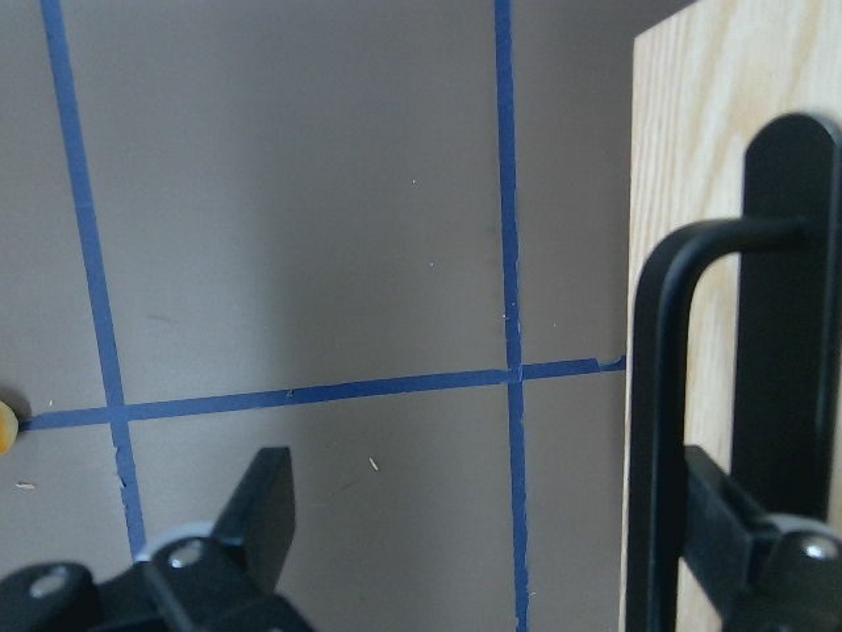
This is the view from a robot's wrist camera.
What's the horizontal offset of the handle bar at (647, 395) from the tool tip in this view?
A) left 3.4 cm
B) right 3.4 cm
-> B
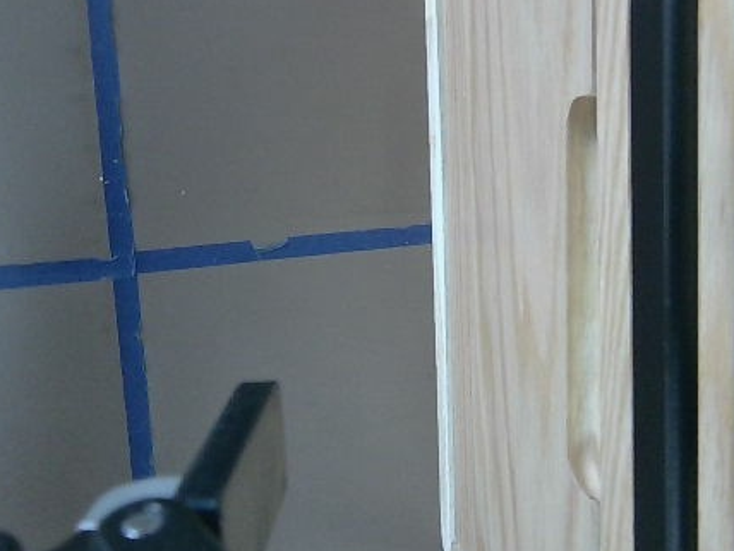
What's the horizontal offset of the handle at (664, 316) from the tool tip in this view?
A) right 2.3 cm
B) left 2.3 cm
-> A
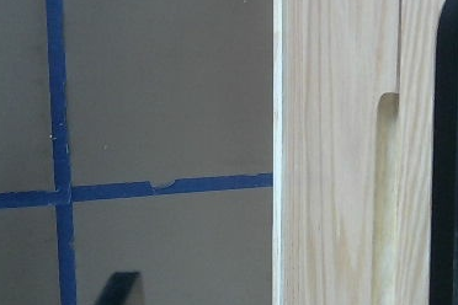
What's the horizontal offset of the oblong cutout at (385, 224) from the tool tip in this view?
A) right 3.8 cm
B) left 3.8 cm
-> A
